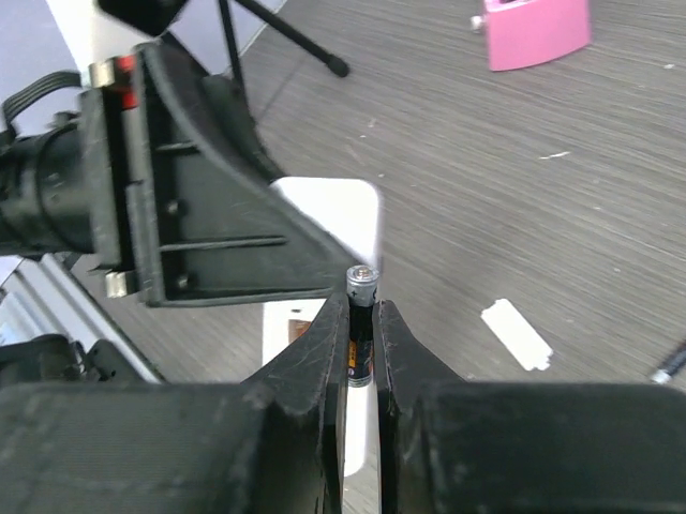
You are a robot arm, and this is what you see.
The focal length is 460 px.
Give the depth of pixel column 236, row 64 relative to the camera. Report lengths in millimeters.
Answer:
About 485 millimeters.
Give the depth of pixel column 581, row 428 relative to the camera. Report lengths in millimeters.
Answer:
About 31 millimeters.
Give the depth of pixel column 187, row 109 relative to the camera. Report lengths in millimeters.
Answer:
About 176 millimeters.
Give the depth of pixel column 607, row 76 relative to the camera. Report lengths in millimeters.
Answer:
About 398 millimeters.
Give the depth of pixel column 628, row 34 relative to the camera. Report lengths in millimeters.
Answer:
About 405 millimeters.
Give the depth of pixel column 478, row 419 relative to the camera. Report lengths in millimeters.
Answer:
About 32 millimeters.
